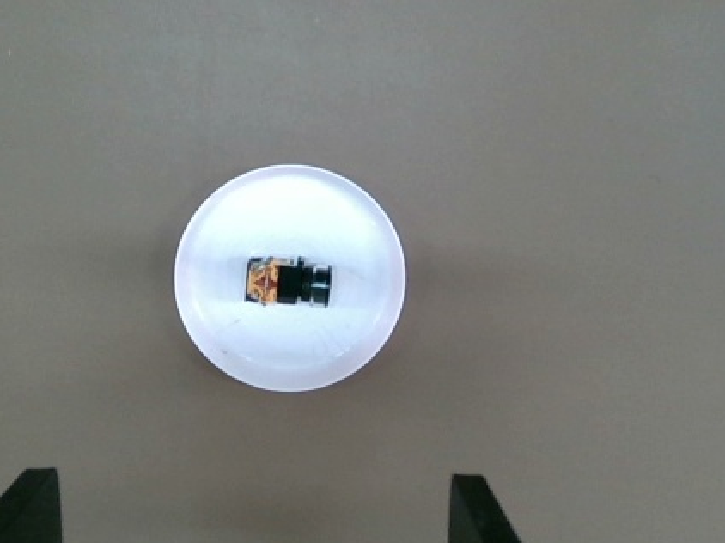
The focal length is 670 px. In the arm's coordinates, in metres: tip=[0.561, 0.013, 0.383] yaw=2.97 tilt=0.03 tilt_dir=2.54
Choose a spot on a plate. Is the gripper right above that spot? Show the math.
Plate: pixel (287, 212)
Spot straight below the gripper: (275, 265)
Error right in the image ≈ 0.010 m
Error up in the image ≈ 0.040 m
Image right, in the arm's axes = (cos(yaw), sin(yaw)) = (cos(2.97), sin(2.97)) = (-0.985, 0.171)
Image up, in the arm's axes = (-sin(yaw), cos(yaw)) = (-0.171, -0.985)
Move = error right × image right + error up × image up = 0.010 × (-0.985, 0.171) + 0.040 × (-0.171, -0.985) = (-0.017, -0.038) m
New position = tip + move = (0.561, 0.013) + (-0.017, -0.038) = (0.544, -0.025) m
Length of the move = √((-0.017)² + (-0.038)²) = 0.042 m
Lined up (within 0.02 m)? 0.042 ≥ 0.02, so no
